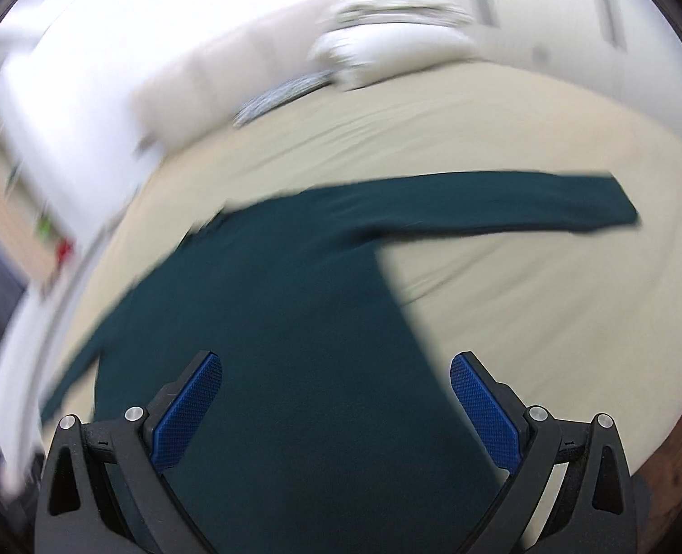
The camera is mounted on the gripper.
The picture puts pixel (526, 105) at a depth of 40.9 cm.
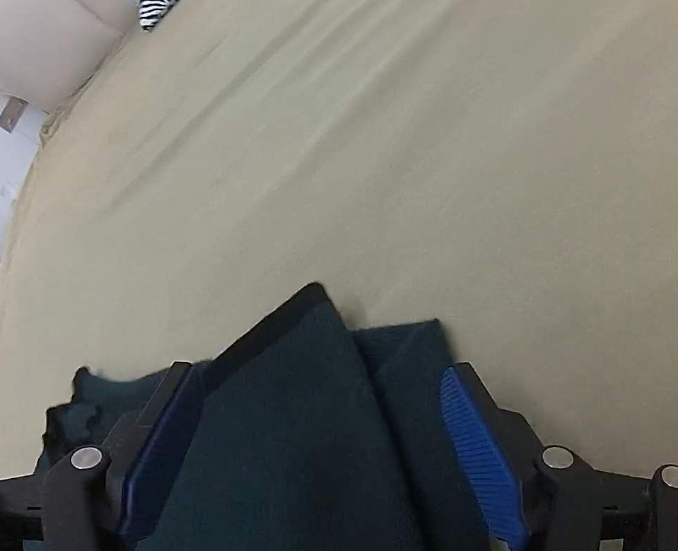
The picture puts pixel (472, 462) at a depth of 9.2 cm.
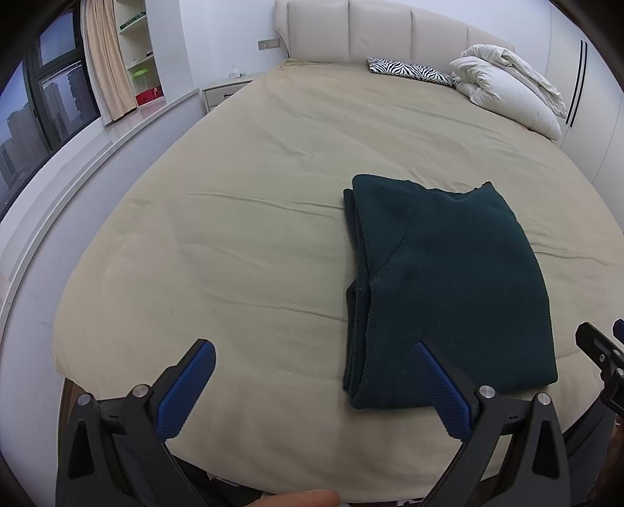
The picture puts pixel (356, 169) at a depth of 33.4 cm.
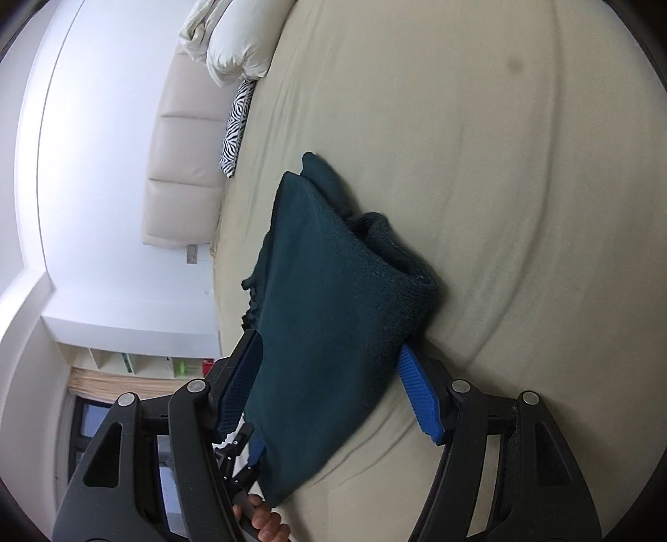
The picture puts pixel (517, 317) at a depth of 8.3 cm.
